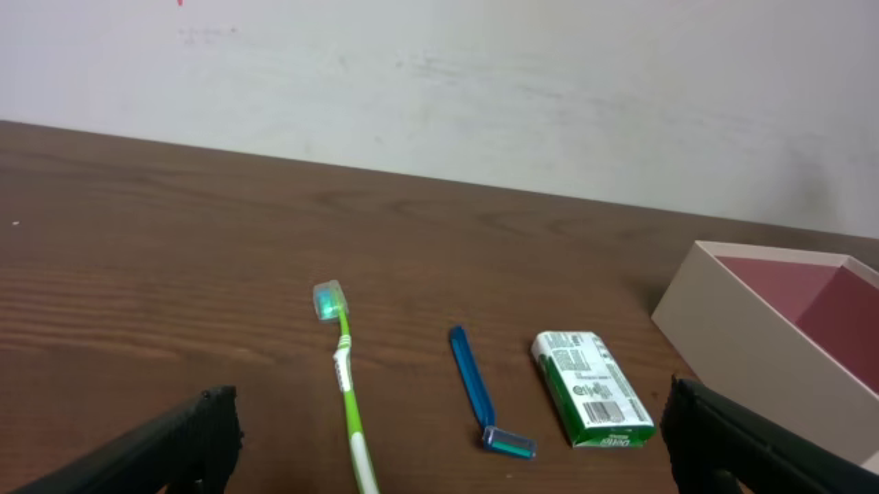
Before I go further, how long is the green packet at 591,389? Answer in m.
It's 0.087 m long.
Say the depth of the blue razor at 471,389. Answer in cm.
31.0 cm from the camera.
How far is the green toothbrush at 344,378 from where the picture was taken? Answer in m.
Somewhere near 0.294 m.
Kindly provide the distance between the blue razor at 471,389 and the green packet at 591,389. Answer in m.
Straight line: 0.082 m.
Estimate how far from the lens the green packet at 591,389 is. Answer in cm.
The green packet at 591,389 sits about 30.4 cm away.
